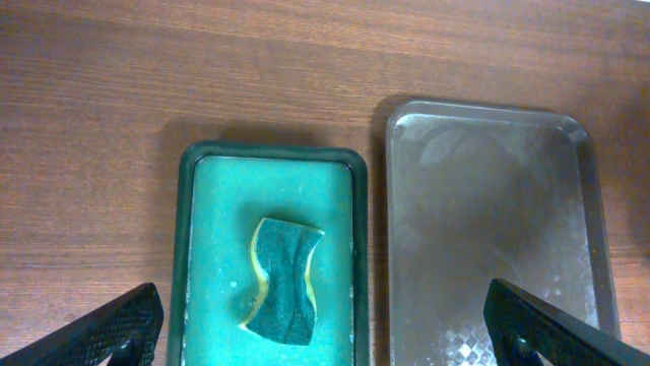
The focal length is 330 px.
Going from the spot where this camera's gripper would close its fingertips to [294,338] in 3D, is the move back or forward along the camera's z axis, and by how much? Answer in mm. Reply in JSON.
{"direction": "forward", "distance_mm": 223}

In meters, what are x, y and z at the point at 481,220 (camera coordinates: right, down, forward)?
(0.196, 0.045, 0.414)

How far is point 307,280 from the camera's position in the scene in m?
0.33

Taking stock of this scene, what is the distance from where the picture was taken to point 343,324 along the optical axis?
0.35m

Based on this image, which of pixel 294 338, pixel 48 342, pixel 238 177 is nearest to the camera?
pixel 48 342

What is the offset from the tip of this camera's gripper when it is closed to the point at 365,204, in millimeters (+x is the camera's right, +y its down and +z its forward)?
(43, -11, 260)

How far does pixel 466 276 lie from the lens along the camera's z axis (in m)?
0.40

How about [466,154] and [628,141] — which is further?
[628,141]

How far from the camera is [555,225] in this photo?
0.43m

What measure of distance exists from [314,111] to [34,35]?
313 millimetres

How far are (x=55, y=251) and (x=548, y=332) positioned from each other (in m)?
0.40

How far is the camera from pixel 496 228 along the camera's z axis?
0.42 metres

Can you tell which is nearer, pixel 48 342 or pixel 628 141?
pixel 48 342

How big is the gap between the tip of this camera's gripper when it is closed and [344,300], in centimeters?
27.9

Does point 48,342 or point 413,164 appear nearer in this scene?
point 48,342

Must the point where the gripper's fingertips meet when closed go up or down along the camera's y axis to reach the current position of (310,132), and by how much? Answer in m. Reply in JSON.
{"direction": "up", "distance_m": 0.095}

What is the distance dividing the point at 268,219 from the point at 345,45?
0.25 meters

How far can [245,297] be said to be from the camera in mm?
340

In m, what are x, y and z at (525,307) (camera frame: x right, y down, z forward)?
(0.047, 0.029, 0.077)

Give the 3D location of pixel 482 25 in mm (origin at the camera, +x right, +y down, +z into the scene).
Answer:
(228, -230, 476)

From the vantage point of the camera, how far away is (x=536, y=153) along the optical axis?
1.477 feet

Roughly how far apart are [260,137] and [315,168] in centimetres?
7.2

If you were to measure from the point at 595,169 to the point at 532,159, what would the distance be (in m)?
0.09

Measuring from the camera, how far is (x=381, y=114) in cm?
41.6

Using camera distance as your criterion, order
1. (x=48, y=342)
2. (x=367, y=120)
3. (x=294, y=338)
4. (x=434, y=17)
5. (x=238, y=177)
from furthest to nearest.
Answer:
(x=434, y=17), (x=367, y=120), (x=238, y=177), (x=294, y=338), (x=48, y=342)

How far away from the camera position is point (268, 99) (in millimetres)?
391

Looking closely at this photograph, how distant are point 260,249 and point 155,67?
23.9 centimetres
